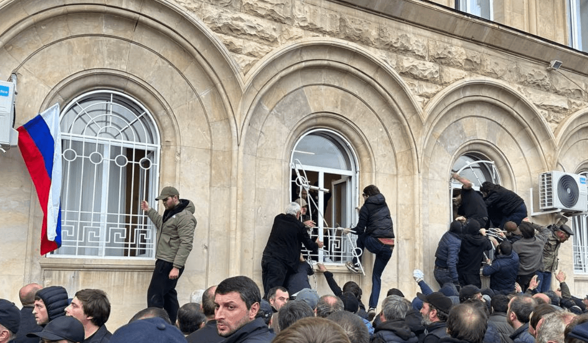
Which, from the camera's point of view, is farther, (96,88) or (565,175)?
(565,175)

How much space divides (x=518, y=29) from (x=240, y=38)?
604 cm

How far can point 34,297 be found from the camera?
6.04m

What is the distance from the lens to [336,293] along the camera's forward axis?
31.0 ft

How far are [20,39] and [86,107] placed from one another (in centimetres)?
120

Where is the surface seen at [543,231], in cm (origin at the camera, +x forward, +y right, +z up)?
(1256, 455, -110)

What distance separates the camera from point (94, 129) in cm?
938

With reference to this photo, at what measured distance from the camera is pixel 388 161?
464 inches

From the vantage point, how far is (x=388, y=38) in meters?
11.7

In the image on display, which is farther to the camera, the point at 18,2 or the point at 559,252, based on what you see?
the point at 559,252

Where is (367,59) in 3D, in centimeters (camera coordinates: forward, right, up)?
(1149, 123, 186)

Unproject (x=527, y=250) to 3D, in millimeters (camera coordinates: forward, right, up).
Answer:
(11680, 3956, -1340)

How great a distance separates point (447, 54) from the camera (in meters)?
12.4

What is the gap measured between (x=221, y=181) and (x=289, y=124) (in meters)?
1.56

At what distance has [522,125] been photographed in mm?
13578

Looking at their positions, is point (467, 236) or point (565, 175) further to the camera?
point (565, 175)

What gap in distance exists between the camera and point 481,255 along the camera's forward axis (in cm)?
1113

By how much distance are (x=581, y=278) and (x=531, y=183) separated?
243cm

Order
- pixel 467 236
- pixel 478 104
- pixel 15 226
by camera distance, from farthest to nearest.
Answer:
pixel 478 104, pixel 467 236, pixel 15 226

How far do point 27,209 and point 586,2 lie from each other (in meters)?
13.1

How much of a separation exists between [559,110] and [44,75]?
1002 centimetres

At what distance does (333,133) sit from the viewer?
11391 millimetres

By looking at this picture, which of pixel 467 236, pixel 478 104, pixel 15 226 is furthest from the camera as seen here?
pixel 478 104
